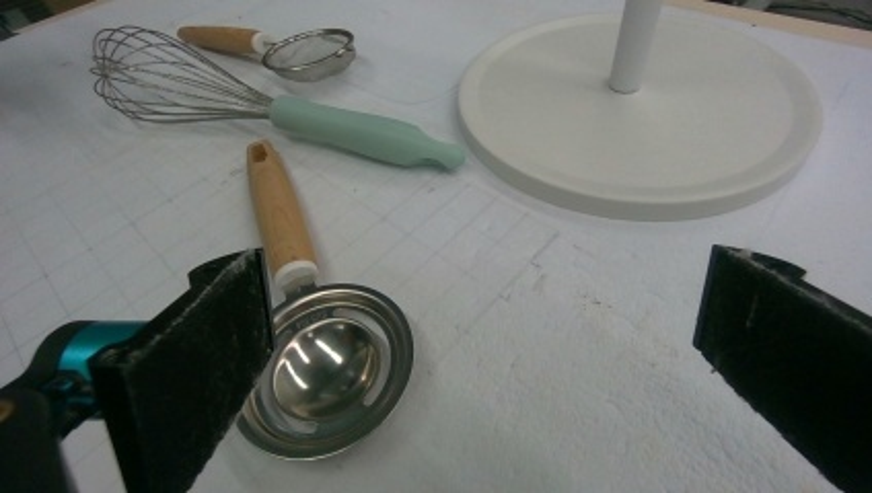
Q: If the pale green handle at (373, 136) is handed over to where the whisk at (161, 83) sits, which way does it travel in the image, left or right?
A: left
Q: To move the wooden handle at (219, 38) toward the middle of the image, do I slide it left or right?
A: right
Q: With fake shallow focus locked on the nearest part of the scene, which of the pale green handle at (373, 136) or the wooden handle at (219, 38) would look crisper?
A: the pale green handle
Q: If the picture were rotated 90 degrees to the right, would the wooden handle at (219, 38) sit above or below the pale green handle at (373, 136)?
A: above
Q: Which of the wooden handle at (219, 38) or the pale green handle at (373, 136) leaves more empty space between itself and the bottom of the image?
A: the wooden handle
